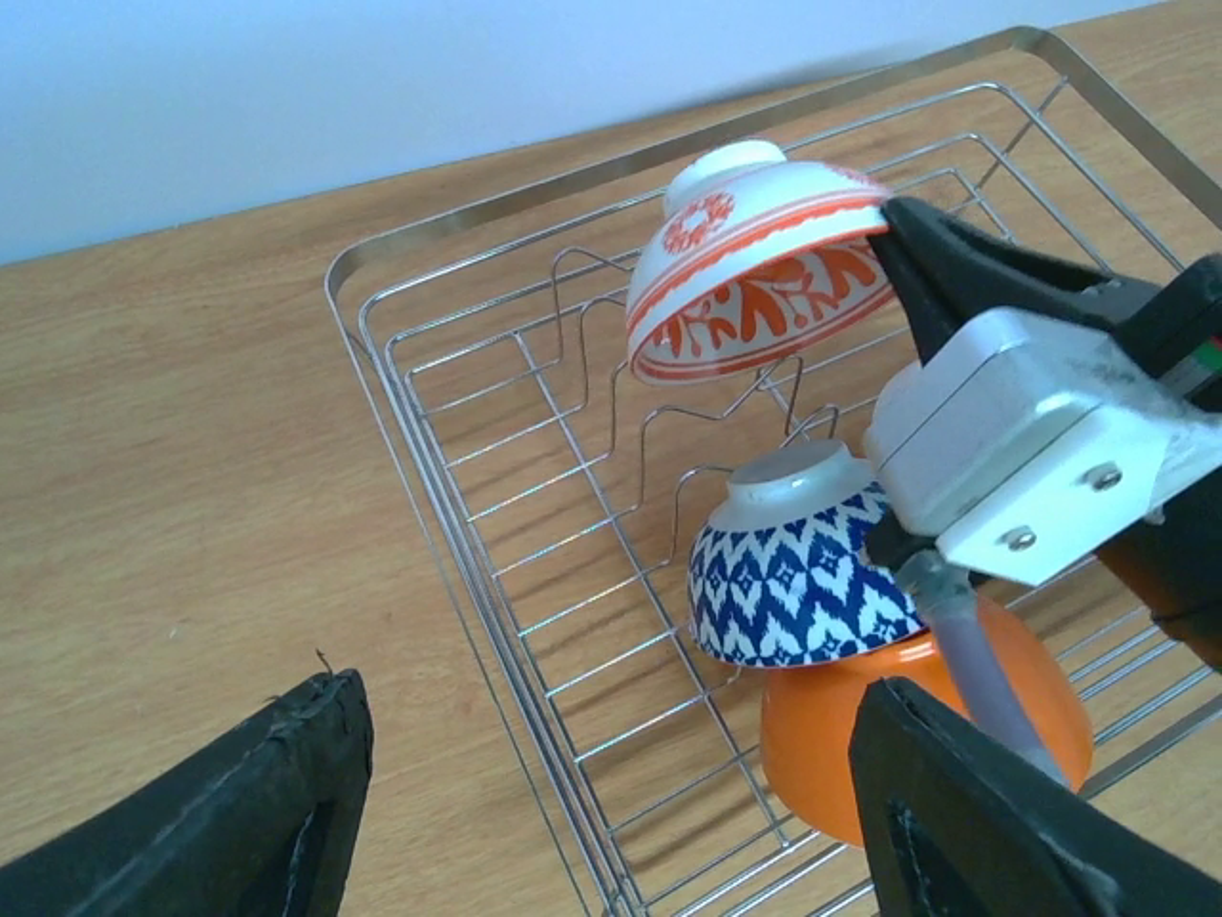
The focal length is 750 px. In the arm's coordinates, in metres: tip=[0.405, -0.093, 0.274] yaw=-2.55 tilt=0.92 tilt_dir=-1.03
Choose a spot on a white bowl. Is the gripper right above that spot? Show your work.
White bowl: at (736, 304)
Going straight down, the gripper lands at: (570, 794)
Gap right in the image: about 0.062 m
Gap up in the image: about 0.187 m
Image right, in the arm's axes = (cos(yaw), sin(yaw)) = (cos(-2.55), sin(-2.55)) = (-0.830, -0.558)
Image up, in the arm's axes = (-sin(yaw), cos(yaw)) = (0.558, -0.830)
Move = gap right * image right + gap up * image up = 0.062 * (-0.830, -0.558) + 0.187 * (0.558, -0.830) = (0.053, -0.190) m
New position = tip + move = (0.405, -0.093) + (0.053, -0.190) = (0.458, -0.283) m
Distance to move = sqrt(0.053^2 + (-0.190)^2) = 0.197 m
Lined up (within 0.02 m)? 0.197 >= 0.02, so no
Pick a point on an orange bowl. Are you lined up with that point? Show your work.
Orange bowl: at (808, 717)
Going straight down, the gripper lands at: (570, 794)
Gap right in the image: about 0.081 m
Gap up in the image: about 0.022 m
Image right, in the arm's axes = (cos(yaw), sin(yaw)) = (cos(-2.55), sin(-2.55)) = (-0.830, -0.558)
Image up, in the arm's axes = (-sin(yaw), cos(yaw)) = (0.558, -0.830)
Move = gap right * image right + gap up * image up = 0.081 * (-0.830, -0.558) + 0.022 * (0.558, -0.830) = (-0.055, -0.063) m
New position = tip + move = (0.405, -0.093) + (-0.055, -0.063) = (0.350, -0.156) m
Distance to move = sqrt((-0.055)^2 + (-0.063)^2) = 0.084 m
Lined up (within 0.02 m)? 0.084 >= 0.02, so no
